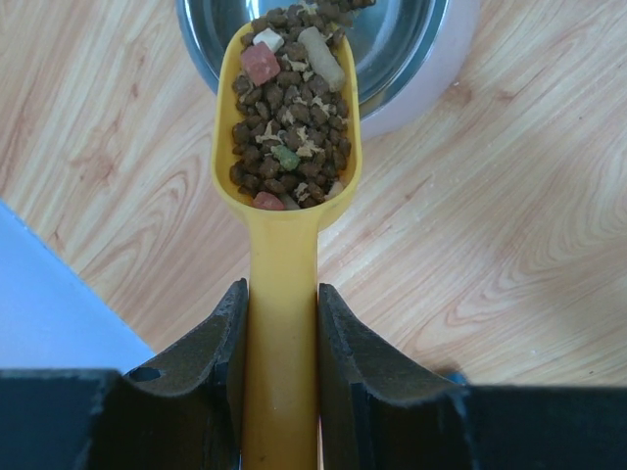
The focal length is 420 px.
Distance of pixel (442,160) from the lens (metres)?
approx. 0.257 m
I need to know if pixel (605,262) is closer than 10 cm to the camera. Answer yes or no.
no
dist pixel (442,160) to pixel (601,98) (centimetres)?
approx. 8.3 cm
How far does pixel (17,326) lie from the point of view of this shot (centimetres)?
approx. 35.3 cm
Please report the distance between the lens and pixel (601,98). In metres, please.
approx. 0.226 m
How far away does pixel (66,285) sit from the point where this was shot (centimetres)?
approx. 38.3 cm
